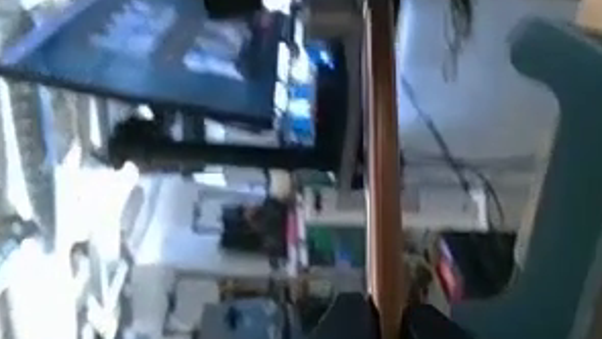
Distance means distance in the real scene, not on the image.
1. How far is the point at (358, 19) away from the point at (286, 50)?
~11.1 inches.
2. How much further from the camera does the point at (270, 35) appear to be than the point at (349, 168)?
~10.0 inches.
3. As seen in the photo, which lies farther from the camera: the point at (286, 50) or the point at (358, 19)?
The point at (286, 50).
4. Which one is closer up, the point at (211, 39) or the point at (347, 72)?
The point at (347, 72).
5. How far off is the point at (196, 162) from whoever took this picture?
~43.9 inches.
